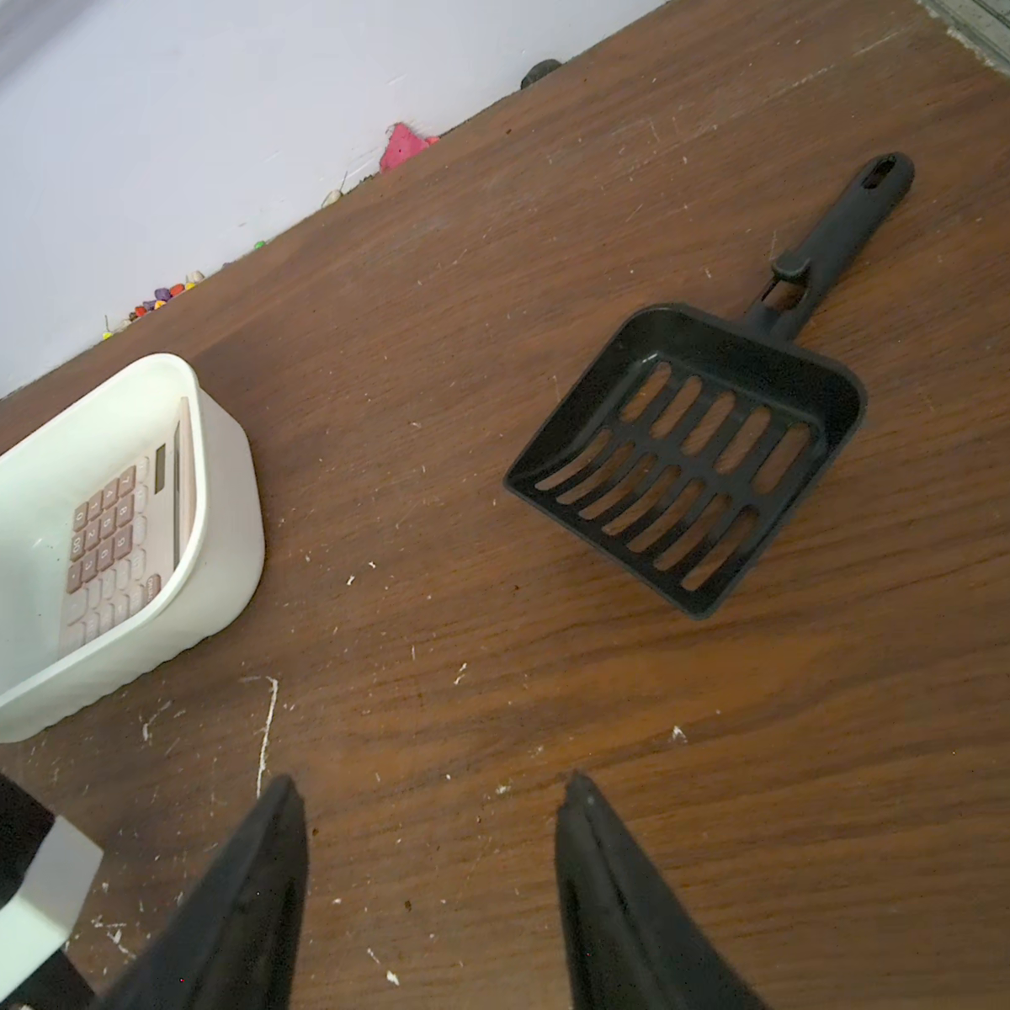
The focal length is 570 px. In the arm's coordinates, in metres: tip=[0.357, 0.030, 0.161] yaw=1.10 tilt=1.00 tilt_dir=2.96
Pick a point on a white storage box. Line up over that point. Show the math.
White storage box: pixel (172, 649)
Where the gripper would land: (590, 809)
Error right in the picture ≈ -0.213 m
Error up in the picture ≈ 0.071 m
Picture right, in the arm's axes = (cos(yaw), sin(yaw)) = (cos(1.10), sin(1.10)) = (0.454, 0.891)
Picture up, in the arm's axes = (-sin(yaw), cos(yaw)) = (-0.891, 0.454)
Move = error right * picture right + error up * picture up = -0.213 * (0.454, 0.891) + 0.071 * (-0.891, 0.454) = (-0.160, -0.158) m
Goal = tip + move = (0.357, 0.030) + (-0.160, -0.158) = (0.197, -0.128) m
Distance to move = sqrt((-0.160)^2 + (-0.158)^2) = 0.225 m
Lined up already (within 0.02 m)? 0.225 >= 0.02, so no
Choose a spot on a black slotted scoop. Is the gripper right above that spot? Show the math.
Black slotted scoop: pixel (693, 456)
Where the gripper would land: (590, 809)
Error right in the picture ≈ 0.062 m
Error up in the picture ≈ 0.129 m
Picture right, in the arm's axes = (cos(yaw), sin(yaw)) = (cos(1.10), sin(1.10)) = (0.454, 0.891)
Picture up, in the arm's axes = (-sin(yaw), cos(yaw)) = (-0.891, 0.454)
Move = error right * picture right + error up * picture up = 0.062 * (0.454, 0.891) + 0.129 * (-0.891, 0.454) = (-0.087, 0.114) m
Goal = tip + move = (0.357, 0.030) + (-0.087, 0.114) = (0.270, 0.144) m
Distance to move = sqrt((-0.087)^2 + 0.114^2) = 0.143 m
Lined up (within 0.02 m)? 0.143 >= 0.02, so no
